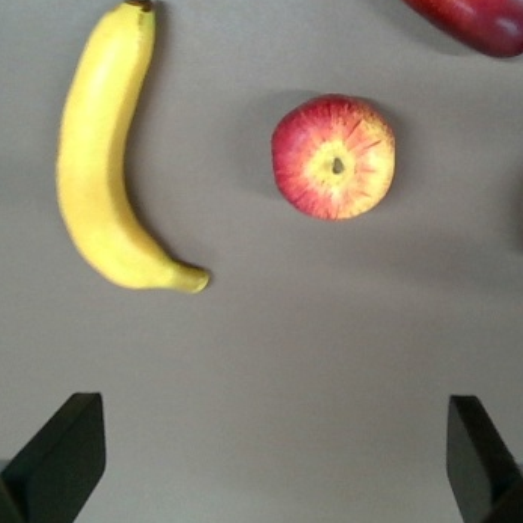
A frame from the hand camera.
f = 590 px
If the image centre were the origin and the x-axis pointed left, would the banana's x value be positive or negative?
Answer:
positive
If a left-to-right scan line sweeps across the photo, does it pass the gripper before or after the banana?
Answer:
after
